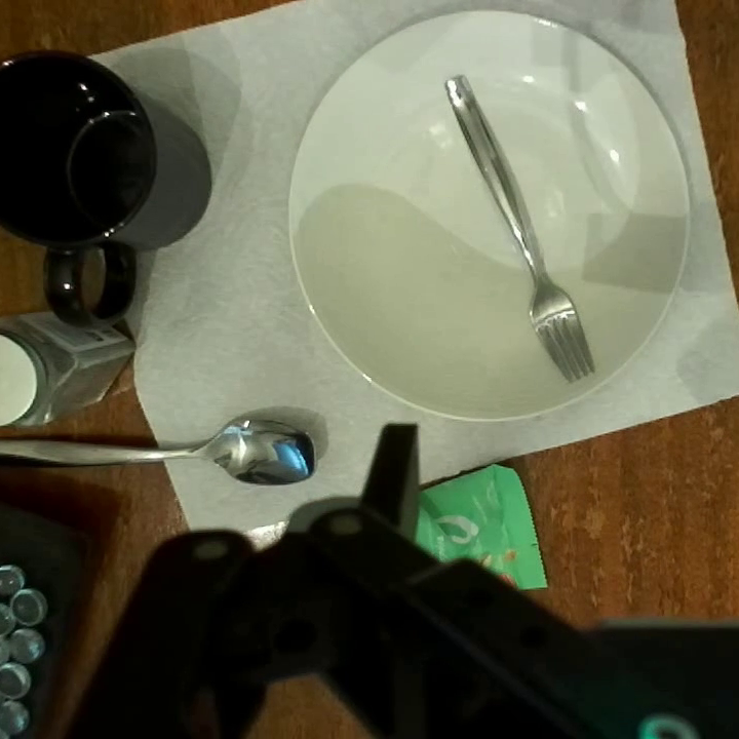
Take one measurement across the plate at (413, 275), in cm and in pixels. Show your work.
Real span ≈ 22.1 cm
Opposite edges: (289, 215), (688, 215)
Span in the image = 688 - 289 = 399 px
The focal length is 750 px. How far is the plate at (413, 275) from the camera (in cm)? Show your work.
Distance from the camera = focal length * real span / span in the image = 750 * 22.1 / 399 = 41.5 cm
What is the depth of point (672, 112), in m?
0.437
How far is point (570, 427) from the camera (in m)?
0.455
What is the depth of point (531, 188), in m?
0.431
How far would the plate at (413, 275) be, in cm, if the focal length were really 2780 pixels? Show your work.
Distance from the camera = focal length * real span / span in the image = 2780 * 22.1 / 399 = 154.0 cm
